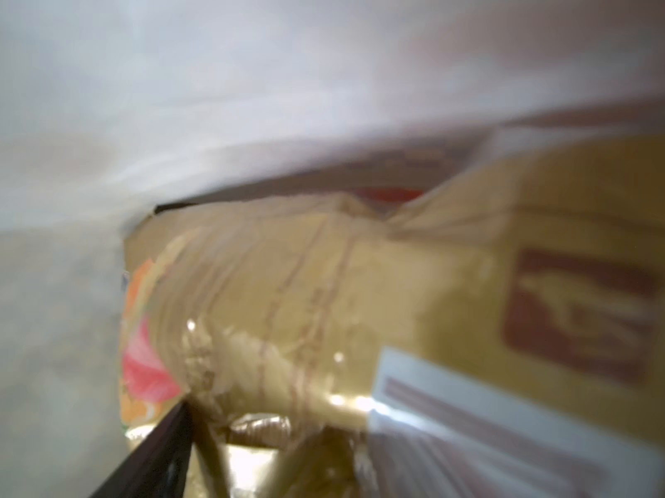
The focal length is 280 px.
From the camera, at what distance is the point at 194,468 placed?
6.2 centimetres

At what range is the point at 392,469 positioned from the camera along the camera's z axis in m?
0.069

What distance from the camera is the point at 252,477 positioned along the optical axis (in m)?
0.074

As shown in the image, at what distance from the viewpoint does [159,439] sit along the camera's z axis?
66mm

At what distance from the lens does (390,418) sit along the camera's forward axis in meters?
0.066

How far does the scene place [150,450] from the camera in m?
0.062

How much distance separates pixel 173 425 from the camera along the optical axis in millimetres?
72

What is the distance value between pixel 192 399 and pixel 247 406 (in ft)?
0.067

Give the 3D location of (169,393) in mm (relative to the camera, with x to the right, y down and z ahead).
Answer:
(-55, 46, 90)

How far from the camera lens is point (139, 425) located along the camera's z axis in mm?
97

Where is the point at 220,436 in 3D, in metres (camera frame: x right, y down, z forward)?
(-0.033, 0.051, 0.079)

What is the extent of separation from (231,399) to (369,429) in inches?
1.52

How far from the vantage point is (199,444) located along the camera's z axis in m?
0.069

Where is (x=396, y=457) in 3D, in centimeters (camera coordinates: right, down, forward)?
(1.5, 4.6, 6.8)
